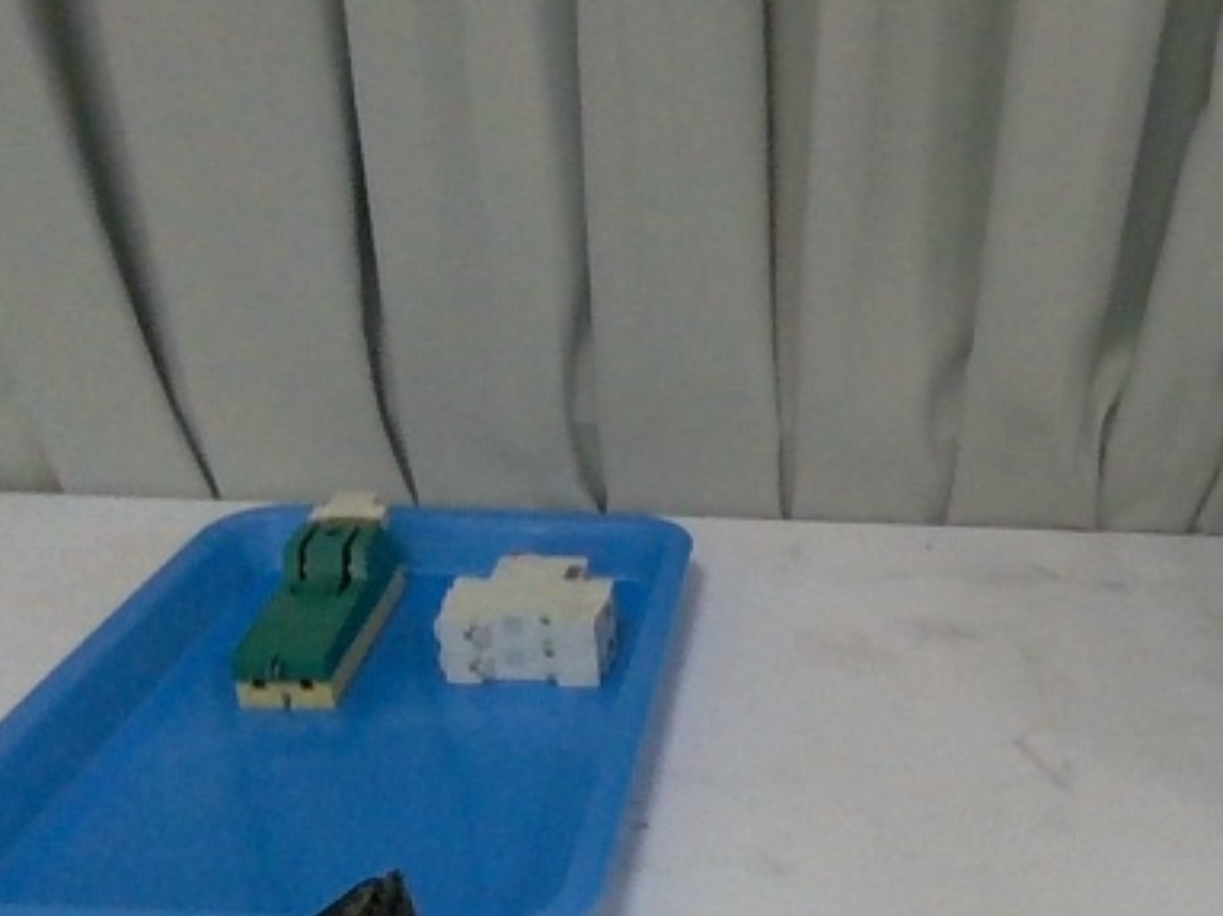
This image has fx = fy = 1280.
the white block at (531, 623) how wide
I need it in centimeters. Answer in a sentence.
To fit around the white block at (531, 623), the fingers should spread 8.3 centimeters.
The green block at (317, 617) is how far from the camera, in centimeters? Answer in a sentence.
From where the picture was taken, the green block at (317, 617) is about 60.4 centimeters away.
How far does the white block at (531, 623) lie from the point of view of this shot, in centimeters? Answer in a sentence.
Along the camera's viewing axis, the white block at (531, 623) is 58.9 centimeters out.
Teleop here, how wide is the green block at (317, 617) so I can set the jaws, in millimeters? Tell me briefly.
The green block at (317, 617) is roughly 55 millimeters across.
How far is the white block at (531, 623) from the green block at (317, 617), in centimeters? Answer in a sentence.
The segment joining the white block at (531, 623) and the green block at (317, 617) has a length of 10.6 centimeters.
